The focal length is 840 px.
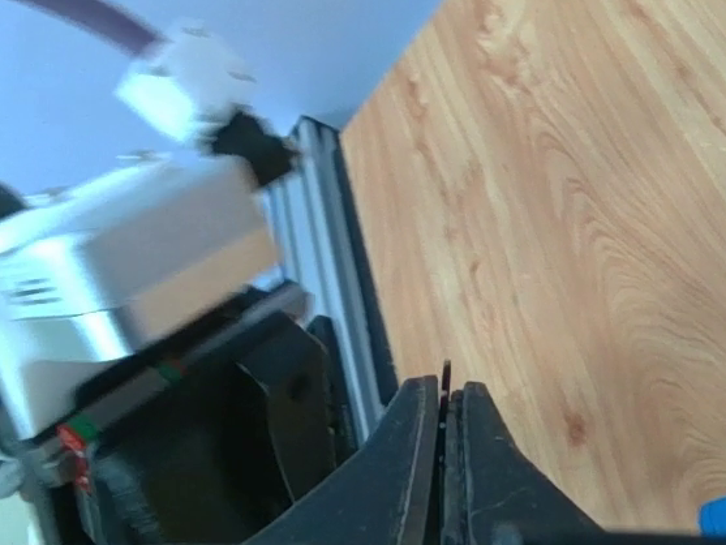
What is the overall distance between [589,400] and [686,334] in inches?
2.36

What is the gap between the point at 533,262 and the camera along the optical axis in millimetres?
455

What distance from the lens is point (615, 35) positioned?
448mm

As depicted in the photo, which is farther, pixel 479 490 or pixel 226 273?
pixel 226 273

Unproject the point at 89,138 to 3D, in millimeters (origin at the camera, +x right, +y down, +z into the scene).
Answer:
(-229, -113, 739)

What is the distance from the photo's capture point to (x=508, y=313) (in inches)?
18.18

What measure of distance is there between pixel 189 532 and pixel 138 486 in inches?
0.67

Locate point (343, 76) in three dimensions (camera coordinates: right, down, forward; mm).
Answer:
(-14, -164, 715)

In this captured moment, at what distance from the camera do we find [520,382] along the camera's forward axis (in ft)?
1.441

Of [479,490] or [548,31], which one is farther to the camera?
[548,31]

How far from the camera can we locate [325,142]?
0.733m

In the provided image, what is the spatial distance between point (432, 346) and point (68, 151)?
403mm

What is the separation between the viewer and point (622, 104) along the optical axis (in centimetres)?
43.0

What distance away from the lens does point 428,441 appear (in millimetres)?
109

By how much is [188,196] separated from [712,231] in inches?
10.88

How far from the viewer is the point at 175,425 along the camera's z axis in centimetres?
19.4

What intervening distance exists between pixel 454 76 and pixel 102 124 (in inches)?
12.61

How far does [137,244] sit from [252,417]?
2.56 inches

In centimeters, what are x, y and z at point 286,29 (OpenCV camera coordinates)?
(-5.9, -19.2, 68.0)

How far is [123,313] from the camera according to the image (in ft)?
0.502

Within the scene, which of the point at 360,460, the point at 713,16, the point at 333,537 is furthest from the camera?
the point at 713,16

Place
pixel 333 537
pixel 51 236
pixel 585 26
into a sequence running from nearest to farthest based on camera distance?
pixel 333 537
pixel 51 236
pixel 585 26

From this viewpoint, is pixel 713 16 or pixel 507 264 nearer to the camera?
pixel 713 16
